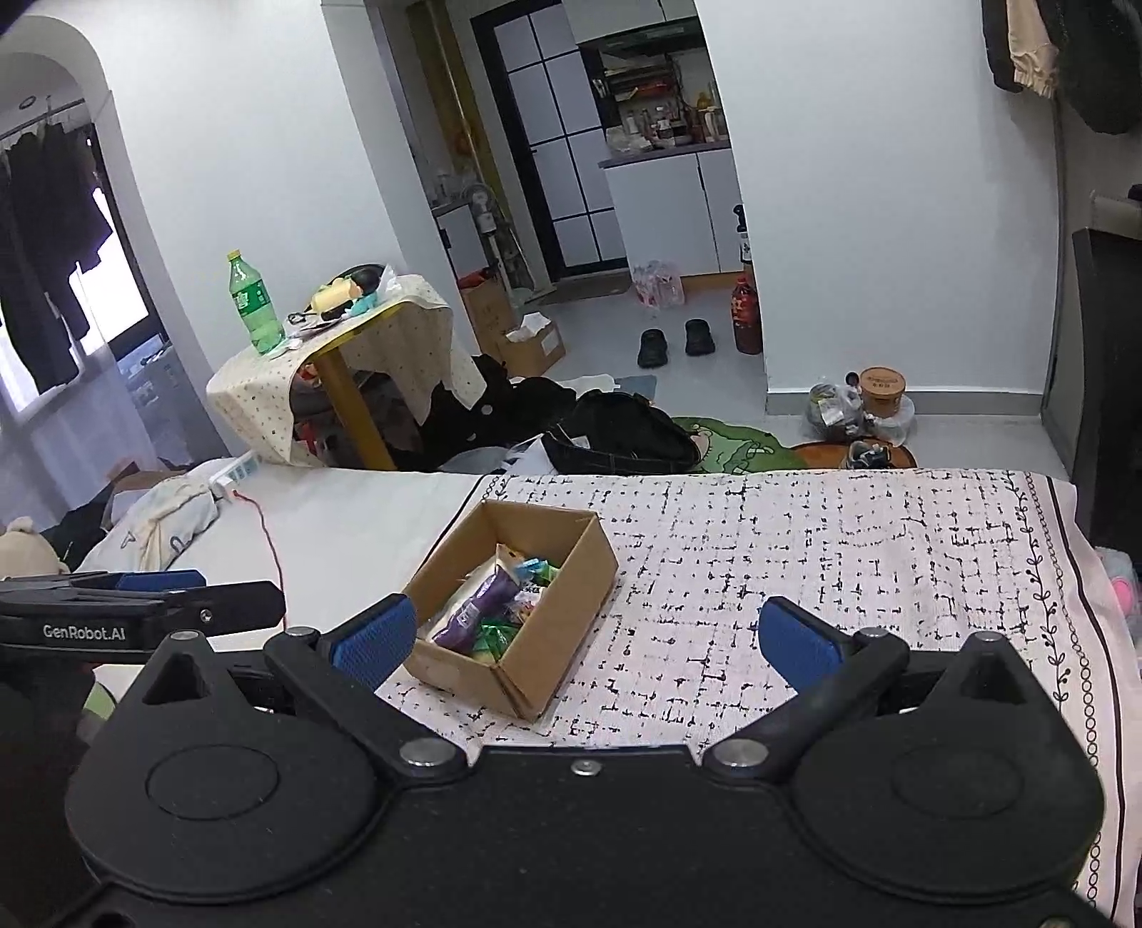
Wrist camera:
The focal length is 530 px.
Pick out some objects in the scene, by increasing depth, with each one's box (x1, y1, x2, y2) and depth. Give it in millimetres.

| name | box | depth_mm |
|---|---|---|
| cardboard box | [404, 501, 617, 721] | 429 |
| green snack package | [481, 622, 519, 662] | 456 |
| purple snack package | [432, 565, 520, 654] | 488 |
| green plastic bottle | [228, 251, 285, 355] | 928 |
| white power strip | [208, 450, 260, 500] | 1039 |
| round wooden container | [859, 367, 906, 418] | 1254 |
| clear plastic bag | [866, 395, 915, 446] | 1270 |
| clear plastic bag | [806, 383, 864, 440] | 1311 |
| black bag | [542, 390, 700, 475] | 1361 |
| green rug | [673, 417, 806, 475] | 1488 |
| red fire extinguisher | [731, 204, 762, 355] | 1806 |
| black slipper | [685, 318, 716, 356] | 1985 |
| black slipper | [637, 329, 668, 368] | 2010 |
| cardboard box | [461, 278, 518, 363] | 2142 |
| cardboard box | [498, 321, 566, 378] | 2168 |
| clear plastic bag | [632, 261, 685, 309] | 2480 |

